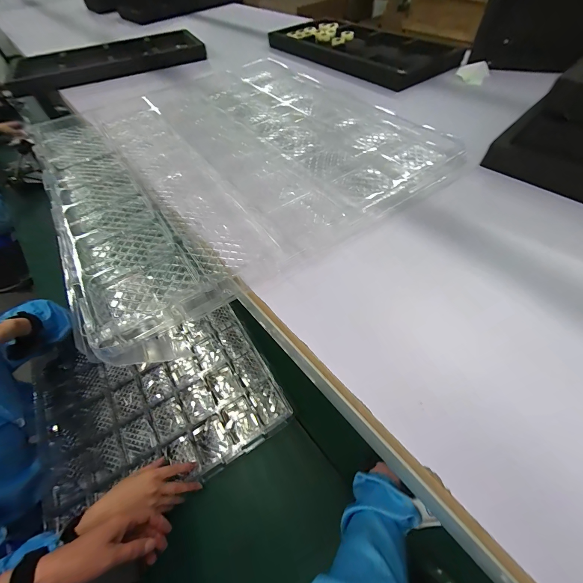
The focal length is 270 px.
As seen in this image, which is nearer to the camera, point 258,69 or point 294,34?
point 258,69

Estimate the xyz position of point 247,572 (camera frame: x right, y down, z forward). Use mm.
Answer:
(-80, 510, 498)

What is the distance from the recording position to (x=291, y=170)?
15.15 inches

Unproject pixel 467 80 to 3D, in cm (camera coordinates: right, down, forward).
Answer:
(37.6, -45.1, 58.6)

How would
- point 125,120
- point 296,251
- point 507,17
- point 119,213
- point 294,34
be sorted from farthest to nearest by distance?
point 294,34 > point 507,17 > point 125,120 > point 119,213 > point 296,251

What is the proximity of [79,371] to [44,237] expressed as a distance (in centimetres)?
125.2

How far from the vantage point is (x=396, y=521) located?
368 mm

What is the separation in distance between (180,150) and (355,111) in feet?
0.998

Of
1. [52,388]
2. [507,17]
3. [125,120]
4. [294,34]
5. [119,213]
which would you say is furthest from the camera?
[294,34]

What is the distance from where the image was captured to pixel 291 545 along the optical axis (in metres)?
0.517

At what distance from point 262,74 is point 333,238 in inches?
19.92

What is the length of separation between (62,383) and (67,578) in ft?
1.668

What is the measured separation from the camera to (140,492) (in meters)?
0.472

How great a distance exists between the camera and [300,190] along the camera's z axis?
357mm

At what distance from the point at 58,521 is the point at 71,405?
23.2cm

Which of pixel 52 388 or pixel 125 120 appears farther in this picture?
pixel 52 388

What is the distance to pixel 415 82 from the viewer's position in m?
0.571

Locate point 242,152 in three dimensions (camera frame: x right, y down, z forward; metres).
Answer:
(-0.073, -0.208, 0.409)

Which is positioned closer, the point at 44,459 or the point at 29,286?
the point at 44,459

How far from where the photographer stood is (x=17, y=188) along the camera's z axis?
1.242 m

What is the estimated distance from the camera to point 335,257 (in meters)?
0.331

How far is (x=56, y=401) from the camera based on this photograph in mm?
674
